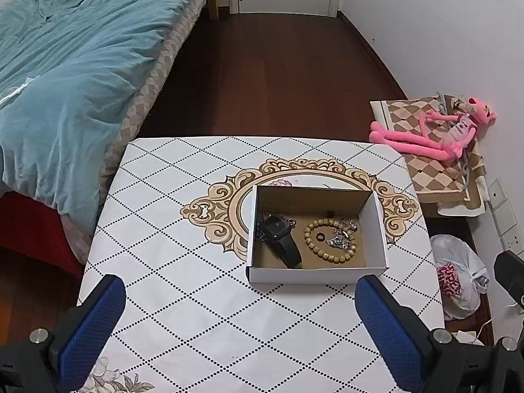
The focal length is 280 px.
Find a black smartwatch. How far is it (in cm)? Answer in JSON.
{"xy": [275, 231], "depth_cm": 36.9}
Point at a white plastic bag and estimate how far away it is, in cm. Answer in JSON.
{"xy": [462, 272], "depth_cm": 59.9}
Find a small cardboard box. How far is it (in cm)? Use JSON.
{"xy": [303, 204], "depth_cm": 41.6}
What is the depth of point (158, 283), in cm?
38.3
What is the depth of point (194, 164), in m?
0.507
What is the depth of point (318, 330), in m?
0.337
